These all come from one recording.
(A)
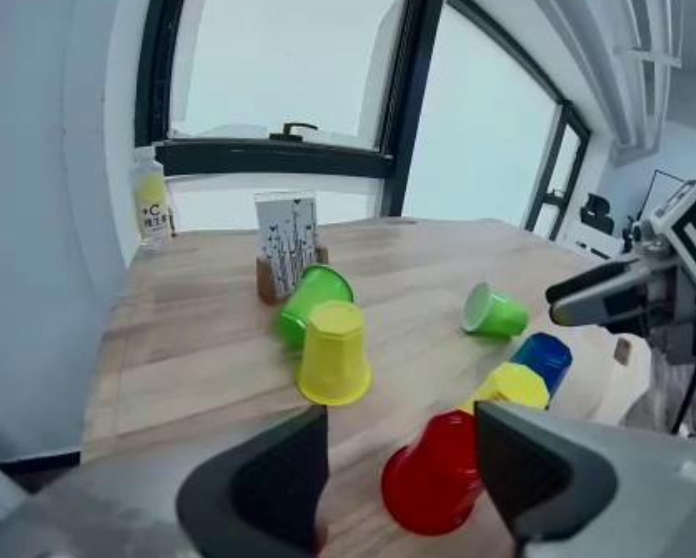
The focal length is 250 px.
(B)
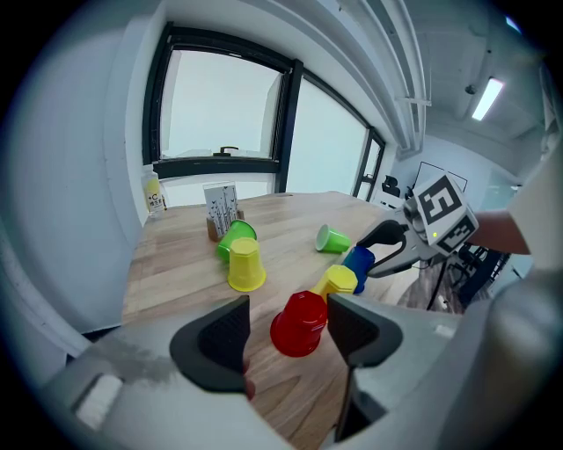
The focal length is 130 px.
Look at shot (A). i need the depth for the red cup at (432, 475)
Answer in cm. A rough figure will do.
11
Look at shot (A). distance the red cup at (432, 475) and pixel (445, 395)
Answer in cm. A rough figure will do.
13
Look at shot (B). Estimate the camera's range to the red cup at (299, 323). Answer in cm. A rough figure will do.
11
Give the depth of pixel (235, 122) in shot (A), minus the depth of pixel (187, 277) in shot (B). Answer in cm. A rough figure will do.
53
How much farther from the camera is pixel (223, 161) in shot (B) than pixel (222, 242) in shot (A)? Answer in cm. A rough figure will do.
24
